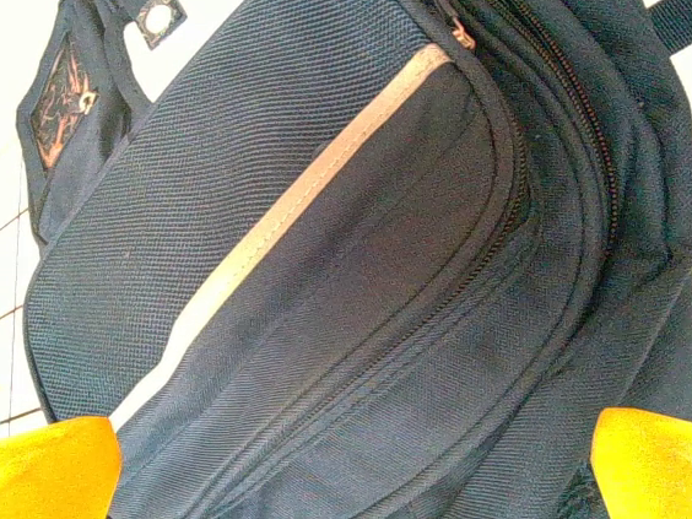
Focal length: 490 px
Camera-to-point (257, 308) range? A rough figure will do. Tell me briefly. 16 centimeters.
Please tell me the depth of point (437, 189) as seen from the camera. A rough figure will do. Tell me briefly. Approximately 14 centimeters.
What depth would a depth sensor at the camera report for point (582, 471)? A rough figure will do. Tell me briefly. Maybe 14 centimeters.
